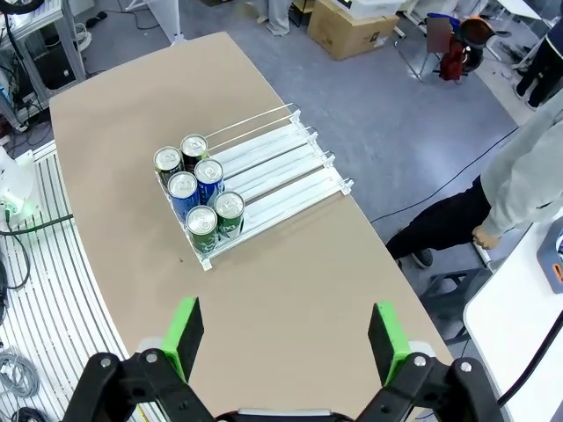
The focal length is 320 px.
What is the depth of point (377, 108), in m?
2.062
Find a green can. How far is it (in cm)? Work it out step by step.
Position in the image: (202, 217)
Edge pixels: (188, 230), (217, 229)
Size in the image = √((217 − 188)² + (230 − 229)²) = 29 px
Physical size ≈ 4.8 cm
Distance from the camera = focal length × physical size ÷ size in the image = 320 × 4.8 ÷ 29 = 53.0 cm
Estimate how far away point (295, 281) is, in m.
0.640
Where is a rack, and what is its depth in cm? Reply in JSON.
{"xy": [280, 171], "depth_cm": 72.2}
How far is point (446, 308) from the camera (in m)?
1.350
